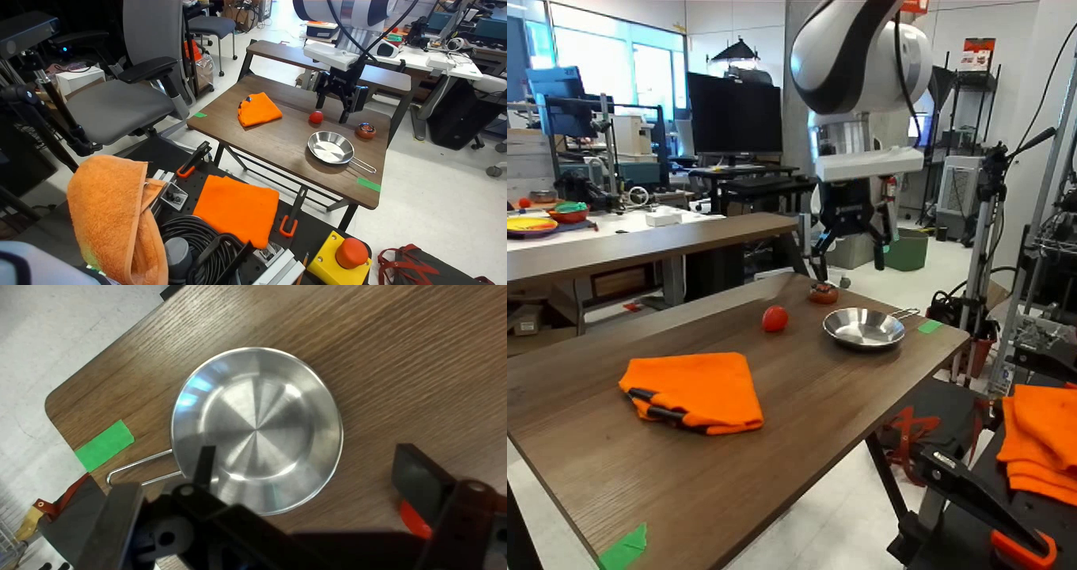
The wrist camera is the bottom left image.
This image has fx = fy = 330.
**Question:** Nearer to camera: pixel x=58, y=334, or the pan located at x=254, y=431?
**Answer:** The pan located at x=254, y=431

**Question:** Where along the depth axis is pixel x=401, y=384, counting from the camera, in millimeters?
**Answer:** 269 mm

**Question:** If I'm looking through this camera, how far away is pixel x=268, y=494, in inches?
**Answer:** 11.5 in

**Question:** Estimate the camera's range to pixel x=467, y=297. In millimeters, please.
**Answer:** 249 mm

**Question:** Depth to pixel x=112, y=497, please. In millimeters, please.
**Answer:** 107 mm

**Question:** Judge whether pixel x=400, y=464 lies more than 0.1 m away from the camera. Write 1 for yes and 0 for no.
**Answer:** 1

